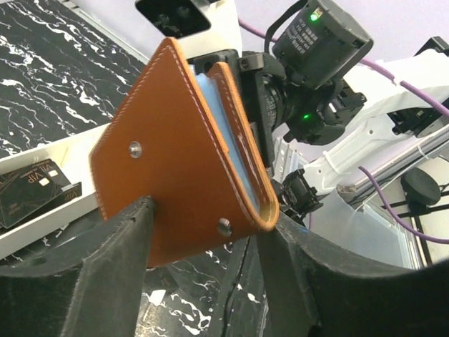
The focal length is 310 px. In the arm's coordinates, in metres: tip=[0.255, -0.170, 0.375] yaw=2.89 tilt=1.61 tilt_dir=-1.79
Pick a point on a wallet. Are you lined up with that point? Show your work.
Wallet: at (181, 179)
Where the gripper would land if lowered straight down: (201, 204)
Error right in the picture: about -0.019 m
Error up in the picture: about -0.005 m (measured in the arm's xy plane; from this camera angle, the point appears above the landing spot)
Picture right, in the arm's axes = (cos(yaw), sin(yaw)) = (cos(2.89), sin(2.89)) = (-0.969, 0.249)
Picture up, in the arm's axes = (-sin(yaw), cos(yaw)) = (-0.249, -0.969)
Move = error right * picture right + error up * picture up = -0.019 * (-0.969, 0.249) + (-0.005) * (-0.249, -0.969) = (0.020, 0.000) m
Target = tip + move = (0.255, -0.170) + (0.020, 0.000) = (0.275, -0.170) m
Length of the move = sqrt(0.020^2 + 0.000^2) = 0.02000 m
Lined up (within 0.02 m)? 0.02000 >= 0.02, so no
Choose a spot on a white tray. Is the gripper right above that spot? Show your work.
White tray: at (77, 144)
Where the gripper would land if lowered straight down: (201, 204)
Error right in the picture: about -0.069 m
Error up in the picture: about 0.284 m
Picture right, in the arm's axes = (cos(yaw), sin(yaw)) = (cos(2.89), sin(2.89)) = (-0.969, 0.249)
Picture up, in the arm's axes = (-sin(yaw), cos(yaw)) = (-0.249, -0.969)
Move = error right * picture right + error up * picture up = -0.069 * (-0.969, 0.249) + 0.284 * (-0.249, -0.969) = (-0.004, -0.292) m
Target = tip + move = (0.255, -0.170) + (-0.004, -0.292) = (0.251, -0.462) m
Length of the move = sqrt((-0.004)^2 + (-0.292)^2) = 0.292 m
Lined up (within 0.02 m)? 0.292 >= 0.02, so no
